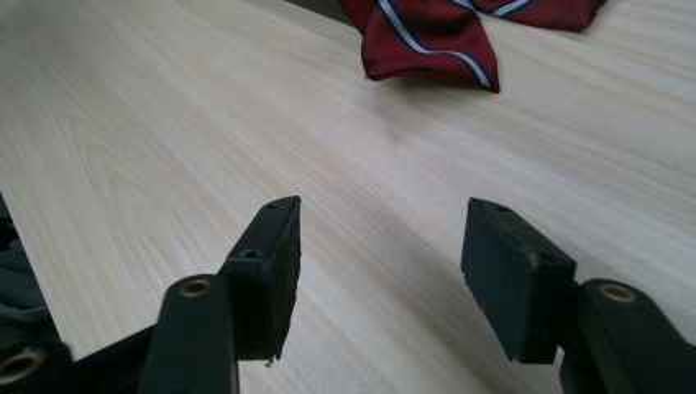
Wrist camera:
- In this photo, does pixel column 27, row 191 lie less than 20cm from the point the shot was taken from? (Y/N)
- N
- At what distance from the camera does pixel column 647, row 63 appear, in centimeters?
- 14.3cm from the camera.
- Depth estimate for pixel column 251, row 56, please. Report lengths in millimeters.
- Roughly 224mm from the viewpoint.
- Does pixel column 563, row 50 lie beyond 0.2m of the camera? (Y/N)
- N
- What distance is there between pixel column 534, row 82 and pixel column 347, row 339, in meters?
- roughly 0.135m
